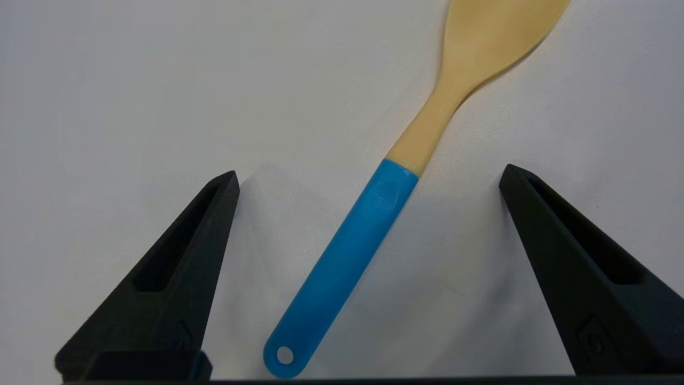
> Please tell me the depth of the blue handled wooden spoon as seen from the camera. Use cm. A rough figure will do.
Roughly 12 cm from the viewpoint.
